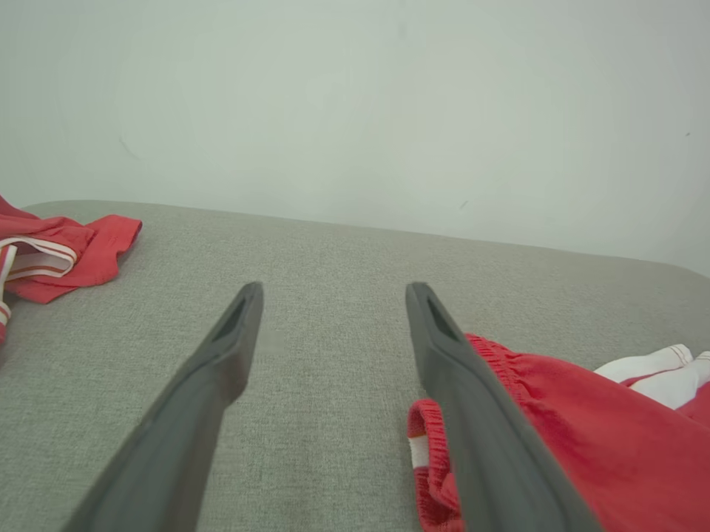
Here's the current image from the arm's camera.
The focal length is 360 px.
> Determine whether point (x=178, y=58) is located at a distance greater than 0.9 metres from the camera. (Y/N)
N
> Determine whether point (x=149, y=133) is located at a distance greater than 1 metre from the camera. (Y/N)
N
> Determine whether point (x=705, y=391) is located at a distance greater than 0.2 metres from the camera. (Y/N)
Y
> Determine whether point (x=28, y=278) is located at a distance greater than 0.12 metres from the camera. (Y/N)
Y
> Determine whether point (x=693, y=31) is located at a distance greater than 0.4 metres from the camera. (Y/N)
Y
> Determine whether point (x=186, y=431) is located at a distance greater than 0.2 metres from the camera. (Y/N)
N
